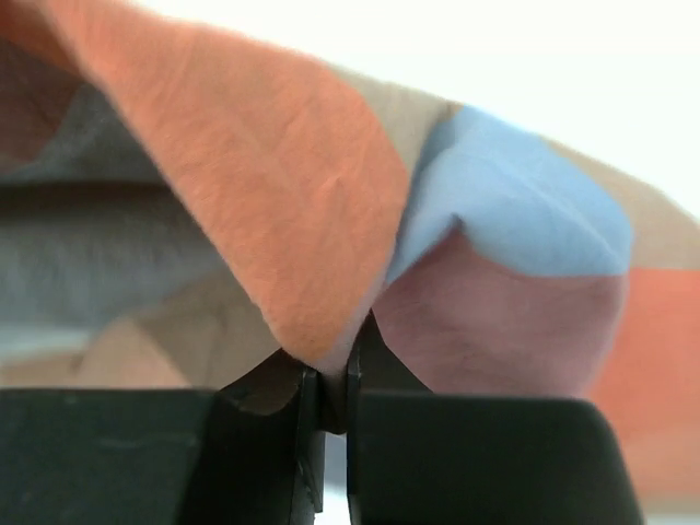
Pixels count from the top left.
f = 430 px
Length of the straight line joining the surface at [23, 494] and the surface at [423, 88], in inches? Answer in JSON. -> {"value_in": 9.7}
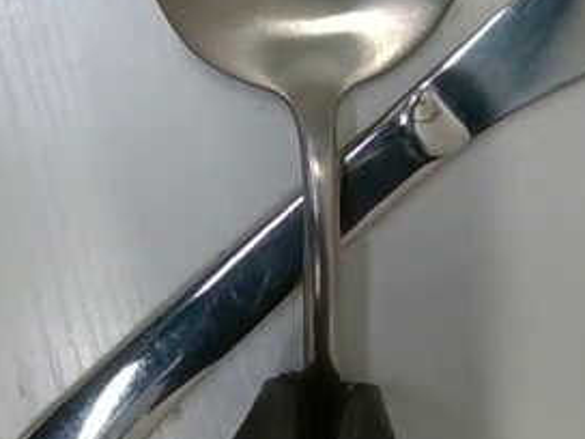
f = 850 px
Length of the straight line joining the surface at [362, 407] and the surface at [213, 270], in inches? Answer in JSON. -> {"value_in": 1.4}
